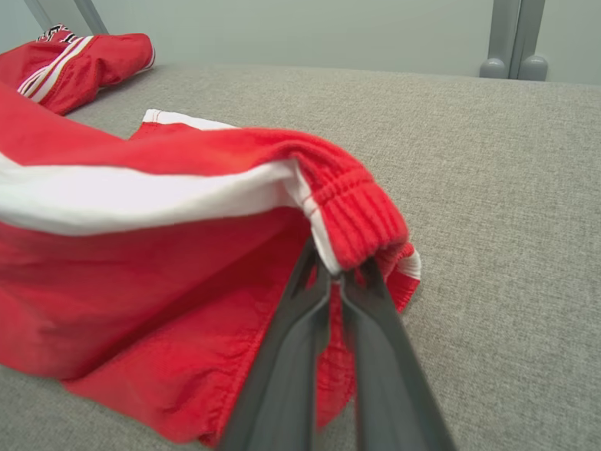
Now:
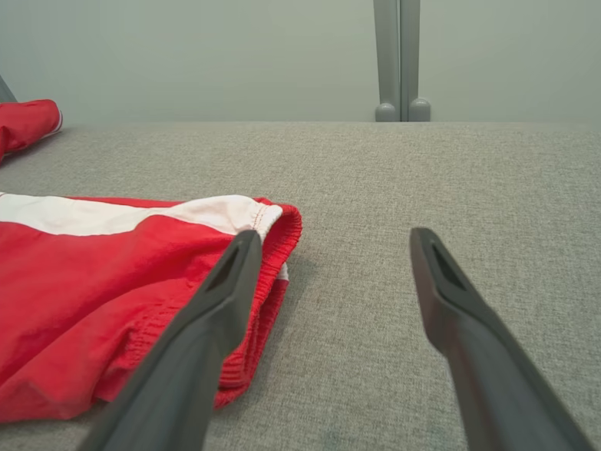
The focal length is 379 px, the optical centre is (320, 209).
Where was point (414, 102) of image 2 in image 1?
[528, 60]
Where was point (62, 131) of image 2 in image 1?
[155, 68]
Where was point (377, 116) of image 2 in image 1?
[482, 72]
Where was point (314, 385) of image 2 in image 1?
[436, 393]
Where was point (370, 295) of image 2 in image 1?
[506, 292]
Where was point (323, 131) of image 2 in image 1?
[436, 85]
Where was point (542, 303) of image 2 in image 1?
out of view
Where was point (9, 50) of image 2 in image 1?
out of view
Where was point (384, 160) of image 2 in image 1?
[516, 126]
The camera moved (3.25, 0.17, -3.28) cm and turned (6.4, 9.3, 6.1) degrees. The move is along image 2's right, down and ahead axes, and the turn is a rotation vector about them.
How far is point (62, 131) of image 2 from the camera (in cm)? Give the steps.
Match in image 1: (155, 68)
Lens distortion: small
Corrected for the turn = (155, 68) rotated by (-6.4, -9.3, -6.1) degrees = (70, 126)
Shift in x = 70 − 62 = 8 px, too small to triangulate
Depth by eye ≈ 48.0 cm
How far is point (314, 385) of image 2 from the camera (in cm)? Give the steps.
Match in image 1: (436, 393)
Lens distortion: small
Corrected for the turn = (436, 393) rotated by (-6.4, -9.3, -6.1) degrees = (398, 429)
Shift in x = 398 − 314 = 84 px
Pixels from centre = 398 − 320 = 78 px
Depth = (focal length × move right − pixels from centre × move ahead) / shift = (379 × 3.25 − 78 × (-3.28)) / 84 = (1231.75 − (-255.84)) / 84 = 1487.59 / 84 = 17.7 cm
